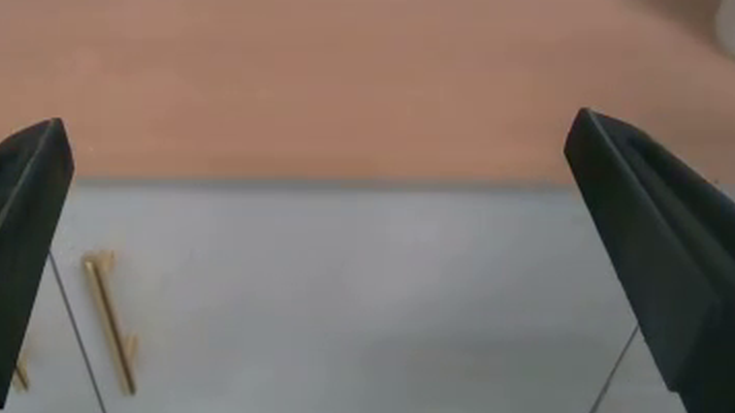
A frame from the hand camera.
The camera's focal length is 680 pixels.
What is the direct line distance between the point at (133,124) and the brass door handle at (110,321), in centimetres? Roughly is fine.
Around 14 centimeters.
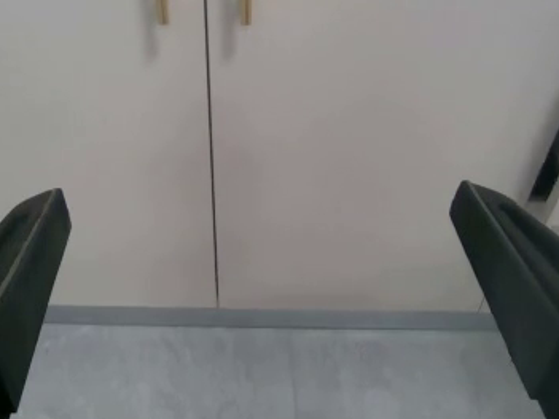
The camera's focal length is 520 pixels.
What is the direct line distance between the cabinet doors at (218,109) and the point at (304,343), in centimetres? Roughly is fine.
Around 47 centimeters.
